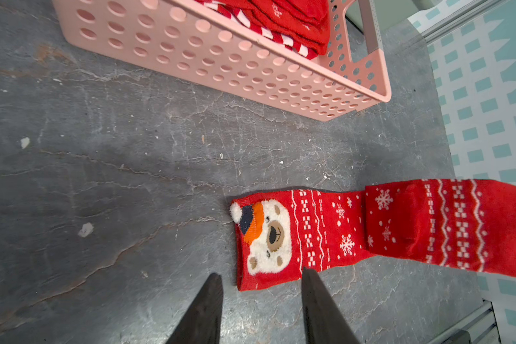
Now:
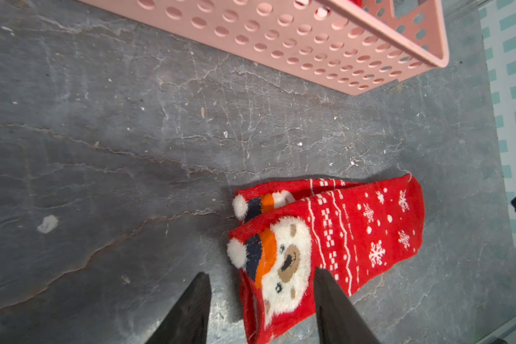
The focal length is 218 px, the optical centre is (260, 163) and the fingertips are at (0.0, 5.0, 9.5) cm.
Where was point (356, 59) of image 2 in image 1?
[322, 96]
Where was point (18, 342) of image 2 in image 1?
[63, 324]
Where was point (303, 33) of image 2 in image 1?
[280, 80]
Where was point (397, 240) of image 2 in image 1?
[364, 241]
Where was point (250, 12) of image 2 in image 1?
[241, 66]
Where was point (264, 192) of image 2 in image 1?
[254, 200]
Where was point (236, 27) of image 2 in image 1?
[230, 75]
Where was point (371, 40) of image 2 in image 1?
[331, 84]
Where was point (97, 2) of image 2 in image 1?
[124, 58]
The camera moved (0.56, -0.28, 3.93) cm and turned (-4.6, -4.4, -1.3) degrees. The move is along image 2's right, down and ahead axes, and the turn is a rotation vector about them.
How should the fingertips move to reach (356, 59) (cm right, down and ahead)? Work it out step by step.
Match in image 1: (322, 96)
Lens distortion: small
Without the rotation = (322, 96) rotated by (4.6, 4.4, 1.3) degrees = (344, 76)
Parallax in y = 76 - 59 = 17 px
Pixels from centre = 76 - 163 = -87 px
Depth = (focal length * move down - pixels from centre * move ahead) / parallax = (218 * (-0.28) - (-87) * 3.93) / 17 = (-61.04 - (-341.91)) / 17 = 280.87 / 17 = 16.5 cm
Right of the camera: about 7.3 cm
Down from the camera: about -7.4 cm
Offset = (right, down, depth) - fingertips = (7.3, -7.4, 16.5) - (0.0, 5.0, 9.5) = (7.3, -12.4, 7.0) cm
If I closed now, would that point be between the fingertips? no
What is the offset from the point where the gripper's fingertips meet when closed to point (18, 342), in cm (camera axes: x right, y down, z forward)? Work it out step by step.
Match in image 1: (63, 324)
Lens distortion: small
Without the rotation = (63, 324) rotated by (4.6, 4.4, 1.3) degrees = (97, 286)
Parallax in x = 97 - 18 = 79 px
Pixels from centre = 97 - 260 = -163 px
Depth = (focal length * move right - pixels from centre * move ahead) / parallax = (218 * 0.56 - (-163) * 3.93) / 79 = (122.08 - (-640.59)) / 79 = 762.67 / 79 = 9.7 cm
Right of the camera: about -10.7 cm
Down from the camera: about 7.5 cm
Offset = (right, down, depth) - fingertips = (-10.7, 7.5, 9.7) - (0.0, 5.0, 9.5) = (-10.7, 2.5, 0.2) cm
If I closed now, would that point be between the fingertips? no
